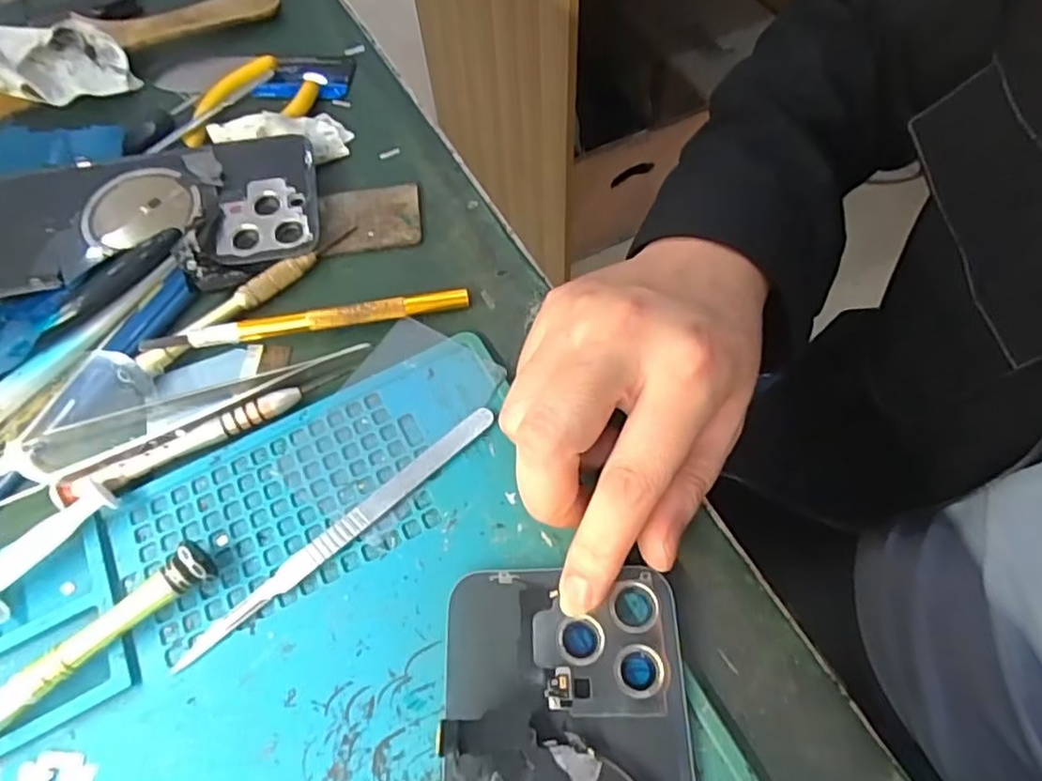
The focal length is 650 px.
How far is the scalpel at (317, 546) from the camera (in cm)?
23.4
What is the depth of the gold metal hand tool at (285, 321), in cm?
27.3
